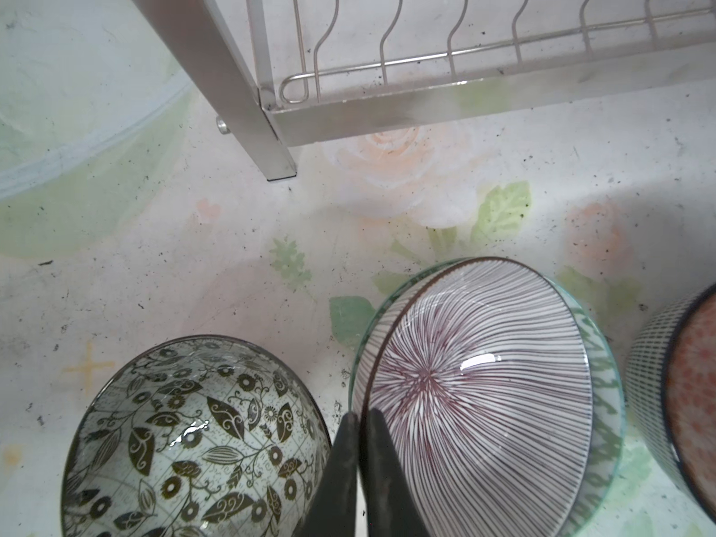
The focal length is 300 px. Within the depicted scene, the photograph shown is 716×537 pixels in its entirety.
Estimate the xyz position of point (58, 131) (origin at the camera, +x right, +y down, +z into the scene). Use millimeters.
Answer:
(-214, -91, 215)

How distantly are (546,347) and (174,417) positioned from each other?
7.71 inches

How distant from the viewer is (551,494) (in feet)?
0.390

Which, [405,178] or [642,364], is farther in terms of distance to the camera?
[405,178]

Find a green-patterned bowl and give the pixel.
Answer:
(607, 395)

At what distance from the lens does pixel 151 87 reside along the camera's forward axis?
0.217m

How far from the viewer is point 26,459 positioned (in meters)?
0.193

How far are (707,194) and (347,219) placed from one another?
239 mm

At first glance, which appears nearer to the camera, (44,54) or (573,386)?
(573,386)

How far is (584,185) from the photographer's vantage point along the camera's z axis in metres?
0.197

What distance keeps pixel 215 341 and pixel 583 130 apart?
0.257m

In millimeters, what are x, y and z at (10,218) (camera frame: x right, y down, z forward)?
(-239, -32, 210)

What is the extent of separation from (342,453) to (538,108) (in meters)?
0.234

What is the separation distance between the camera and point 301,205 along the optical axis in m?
0.203

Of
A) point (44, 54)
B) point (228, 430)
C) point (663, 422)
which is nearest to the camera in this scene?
point (663, 422)

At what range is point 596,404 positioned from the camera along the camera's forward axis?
0.394ft

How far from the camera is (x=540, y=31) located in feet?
0.687

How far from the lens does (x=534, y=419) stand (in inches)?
5.18
